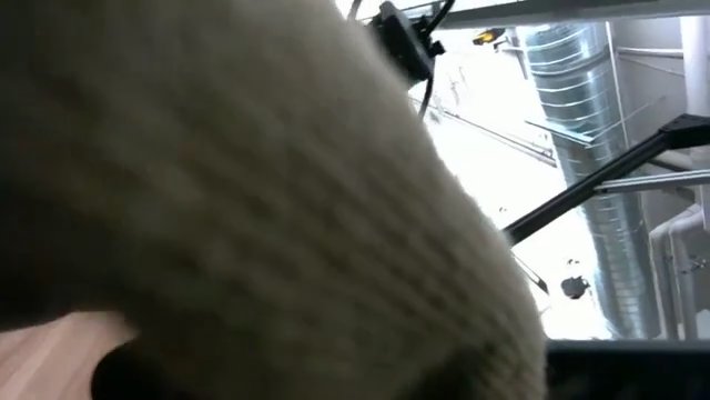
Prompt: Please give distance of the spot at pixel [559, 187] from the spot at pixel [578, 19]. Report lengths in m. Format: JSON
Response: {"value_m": 2.41}

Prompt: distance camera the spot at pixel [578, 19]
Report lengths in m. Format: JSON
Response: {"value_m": 1.53}

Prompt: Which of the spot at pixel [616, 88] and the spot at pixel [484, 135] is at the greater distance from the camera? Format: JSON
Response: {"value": "spot at pixel [484, 135]"}

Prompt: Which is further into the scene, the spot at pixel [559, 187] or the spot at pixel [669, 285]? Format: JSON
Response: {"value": "spot at pixel [559, 187]"}

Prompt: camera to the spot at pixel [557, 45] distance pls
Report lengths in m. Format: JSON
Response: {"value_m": 2.48}

